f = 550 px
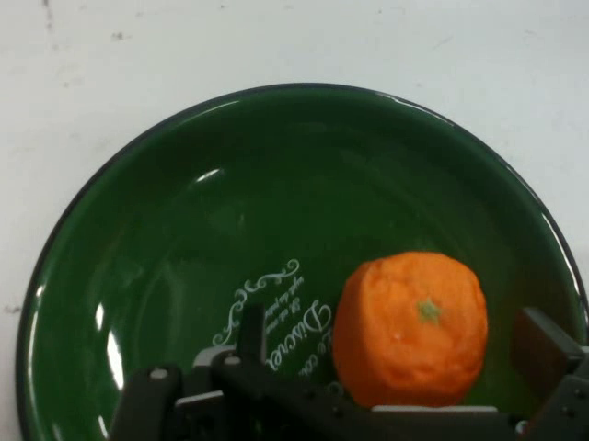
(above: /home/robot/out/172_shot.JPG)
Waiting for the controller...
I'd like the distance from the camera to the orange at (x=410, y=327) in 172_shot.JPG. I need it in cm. It's 19.5 centimeters away.
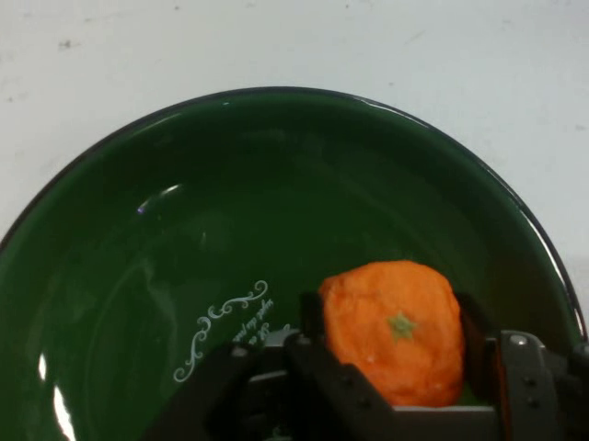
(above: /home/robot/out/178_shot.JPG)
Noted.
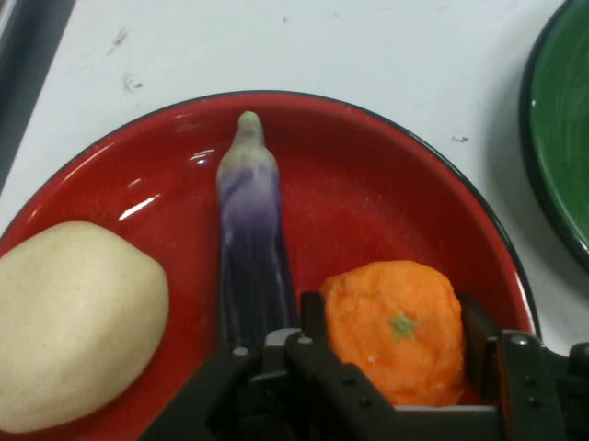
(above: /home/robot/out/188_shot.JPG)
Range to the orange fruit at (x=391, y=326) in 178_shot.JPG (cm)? It's roughly 15.9 centimeters from the lens.
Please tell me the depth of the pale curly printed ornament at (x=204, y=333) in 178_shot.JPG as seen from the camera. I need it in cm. Around 22.7 centimeters.
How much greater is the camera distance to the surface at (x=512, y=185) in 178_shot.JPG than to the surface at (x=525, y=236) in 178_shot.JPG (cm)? About 4.2 centimeters further away.
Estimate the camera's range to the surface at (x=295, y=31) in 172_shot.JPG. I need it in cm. The camera is 32.0 centimeters from the surface at (x=295, y=31) in 172_shot.JPG.
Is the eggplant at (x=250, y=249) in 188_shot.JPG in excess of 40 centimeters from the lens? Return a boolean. False
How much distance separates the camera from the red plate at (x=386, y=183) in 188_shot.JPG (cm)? It's 25.9 centimeters away.
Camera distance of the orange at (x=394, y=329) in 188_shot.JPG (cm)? The orange at (x=394, y=329) in 188_shot.JPG sits about 16.1 centimeters away.
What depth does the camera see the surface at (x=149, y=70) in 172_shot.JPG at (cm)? 31.3 centimeters or so.
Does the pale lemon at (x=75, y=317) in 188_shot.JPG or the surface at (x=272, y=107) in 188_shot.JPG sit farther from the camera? The surface at (x=272, y=107) in 188_shot.JPG, it's more distant.
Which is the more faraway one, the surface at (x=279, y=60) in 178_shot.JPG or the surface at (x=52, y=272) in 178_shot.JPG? It would be the surface at (x=279, y=60) in 178_shot.JPG.
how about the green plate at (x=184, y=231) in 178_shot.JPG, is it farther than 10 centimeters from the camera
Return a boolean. True
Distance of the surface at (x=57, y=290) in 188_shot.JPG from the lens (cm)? Roughly 21.4 centimeters from the viewpoint.
